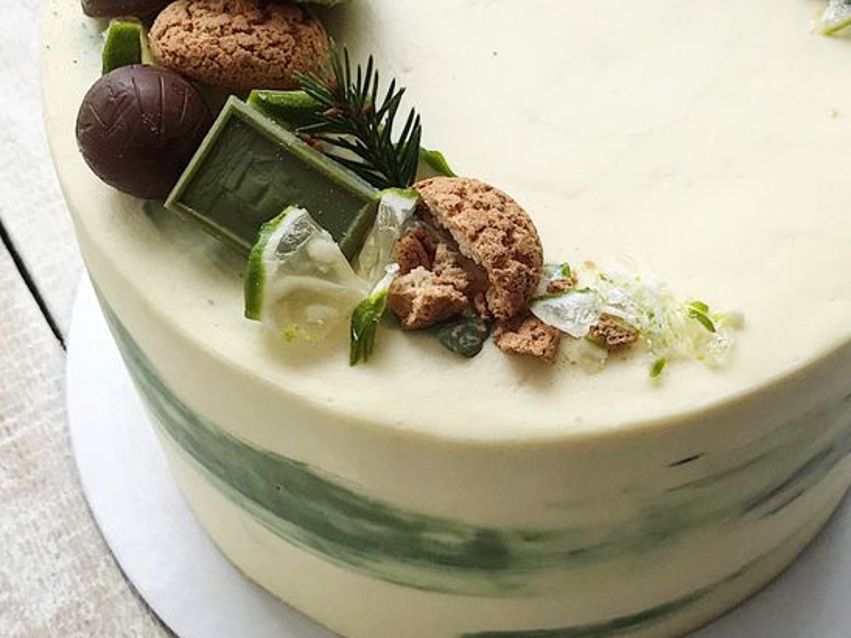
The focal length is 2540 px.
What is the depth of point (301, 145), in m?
0.463
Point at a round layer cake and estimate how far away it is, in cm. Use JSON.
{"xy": [604, 171], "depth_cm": 48.4}
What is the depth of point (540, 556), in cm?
47.8
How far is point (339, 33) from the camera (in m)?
0.502
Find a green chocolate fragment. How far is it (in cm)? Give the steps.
Pixel: (268, 182)
Opposite edges: (189, 164), (375, 209)
Size in pixels = √((375 − 189)² + (209 − 164)²) = 191 px
Actual size ≈ 3.5 cm
Depth = focal length × actual size / size in pixels = 2540 × 3.5 / 191 = 46.5 cm
